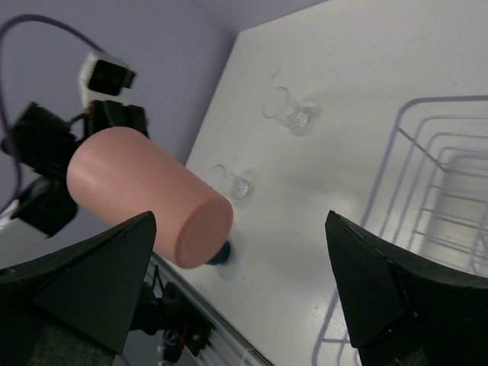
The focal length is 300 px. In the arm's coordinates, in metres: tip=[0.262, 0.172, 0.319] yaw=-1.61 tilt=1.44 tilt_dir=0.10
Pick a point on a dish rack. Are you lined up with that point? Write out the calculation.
Dish rack: pixel (428, 206)
Spot straight below the gripper: (444, 291)
Error right in the image ~ 0.010 m (as if seen from straight overhead; perspective puts the point's pixel left of the landing spot)
Error up in the image ~ 0.101 m
Image right, in the arm's axes = (cos(yaw), sin(yaw)) = (cos(-1.61), sin(-1.61)) = (-0.039, -0.999)
Image up, in the arm's axes = (-sin(yaw), cos(yaw)) = (0.999, -0.039)
Move = error right * image right + error up * image up = 0.010 * (-0.039, -0.999) + 0.101 * (0.999, -0.039) = (0.101, -0.014) m
Target = tip + move = (0.262, 0.172) + (0.101, -0.014) = (0.363, 0.158) m
Distance to move = sqrt(0.101**2 + (-0.014)**2) = 0.102 m
Lined up (within 0.02 m)? 0.102 >= 0.02, so no
